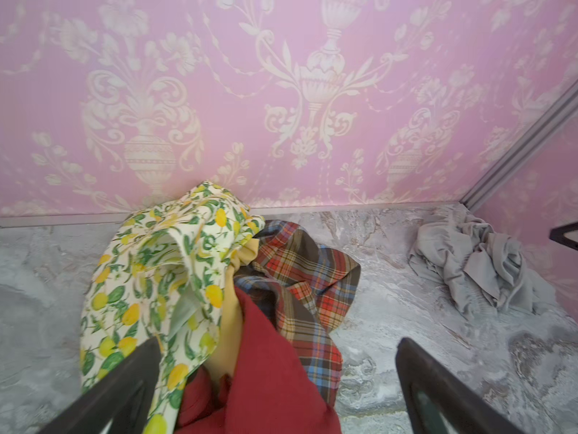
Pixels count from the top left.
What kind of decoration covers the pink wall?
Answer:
Ornate urns and floral scrolls
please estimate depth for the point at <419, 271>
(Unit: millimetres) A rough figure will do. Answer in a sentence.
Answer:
The depth of the point at <419, 271> is 542 millimetres.
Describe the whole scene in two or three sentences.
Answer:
Several crumpled fabrics lie on a grey, marbled surface in front of a pink wall with ornate pale designs. A pile on the left includes lemon-print, plaid and plain red cloth, while a grey cloth lies by itself on the right. Two blurry dark gripper fingers show at the bottom of the view.
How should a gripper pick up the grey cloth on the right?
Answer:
Pinch a raised fold and lift
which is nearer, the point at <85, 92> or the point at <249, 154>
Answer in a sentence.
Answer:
Of the point at <249, 154> and the point at <85, 92>, the one nearer the lens is the point at <85, 92>.
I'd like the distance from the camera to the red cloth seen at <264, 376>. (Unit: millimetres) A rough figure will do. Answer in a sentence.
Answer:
Measured from the camera, the red cloth seen at <264, 376> is 212 millimetres away.
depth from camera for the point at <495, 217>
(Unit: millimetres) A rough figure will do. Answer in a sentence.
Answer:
The point at <495, 217> is at a depth of 743 millimetres.
